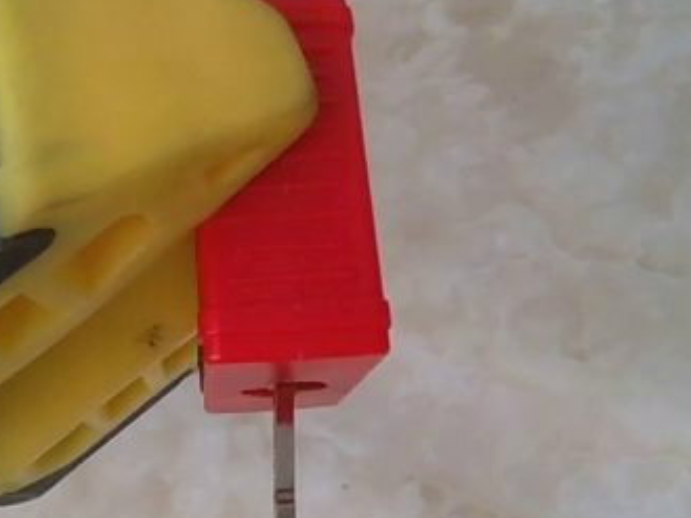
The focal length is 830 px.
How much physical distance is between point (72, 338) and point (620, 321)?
24.7 centimetres

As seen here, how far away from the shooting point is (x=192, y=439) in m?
0.37

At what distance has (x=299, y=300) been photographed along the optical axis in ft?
0.27

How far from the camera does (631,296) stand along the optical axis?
32.3 centimetres

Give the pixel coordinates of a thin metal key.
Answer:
[286, 483]

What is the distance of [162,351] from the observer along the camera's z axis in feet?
0.40

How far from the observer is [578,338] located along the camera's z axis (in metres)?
0.32

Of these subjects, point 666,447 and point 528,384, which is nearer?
point 666,447

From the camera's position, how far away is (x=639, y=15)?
387 millimetres

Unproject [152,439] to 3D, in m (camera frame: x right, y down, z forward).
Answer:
(-0.091, 0.085, 0.382)

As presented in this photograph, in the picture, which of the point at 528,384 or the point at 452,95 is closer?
the point at 528,384

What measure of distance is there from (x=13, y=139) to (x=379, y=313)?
3.7cm

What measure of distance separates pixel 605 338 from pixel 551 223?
2.27 inches

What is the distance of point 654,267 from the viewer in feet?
1.07

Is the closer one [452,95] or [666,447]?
[666,447]

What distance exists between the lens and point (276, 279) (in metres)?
0.08

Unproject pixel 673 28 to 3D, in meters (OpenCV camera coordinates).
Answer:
(0.143, -0.101, 0.375)
